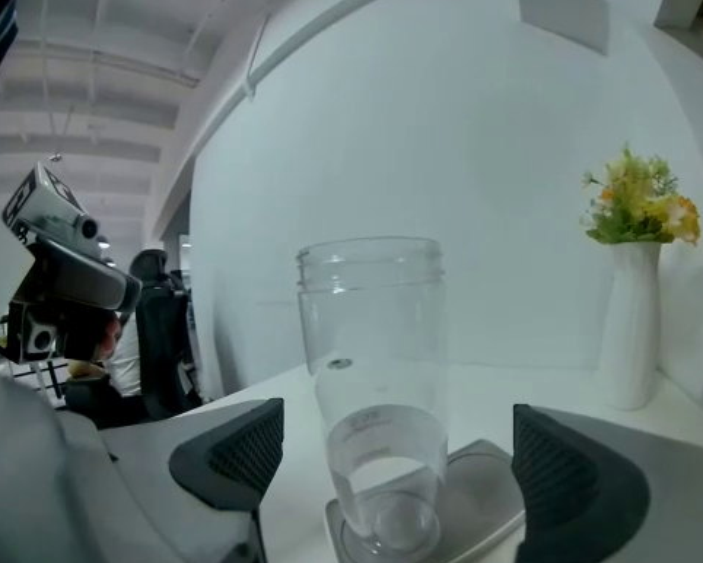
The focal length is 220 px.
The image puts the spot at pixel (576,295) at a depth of 276mm.
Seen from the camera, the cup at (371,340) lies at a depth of 91mm.
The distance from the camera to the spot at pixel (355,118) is 585mm.
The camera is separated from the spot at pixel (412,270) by 86mm.
